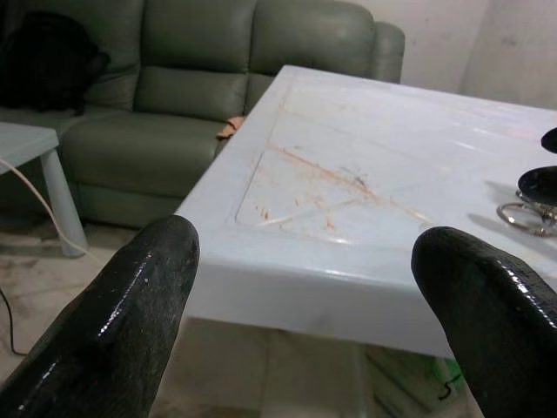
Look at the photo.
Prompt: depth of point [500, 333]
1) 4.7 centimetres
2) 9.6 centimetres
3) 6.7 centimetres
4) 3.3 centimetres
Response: 3

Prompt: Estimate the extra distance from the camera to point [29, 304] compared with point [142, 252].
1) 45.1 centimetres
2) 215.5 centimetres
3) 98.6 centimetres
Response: 3

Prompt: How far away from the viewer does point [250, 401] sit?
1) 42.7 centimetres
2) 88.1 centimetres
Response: 2

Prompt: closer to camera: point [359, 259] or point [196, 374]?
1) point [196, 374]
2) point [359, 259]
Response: 2

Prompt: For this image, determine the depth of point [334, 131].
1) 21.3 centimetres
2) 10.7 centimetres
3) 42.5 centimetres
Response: 3

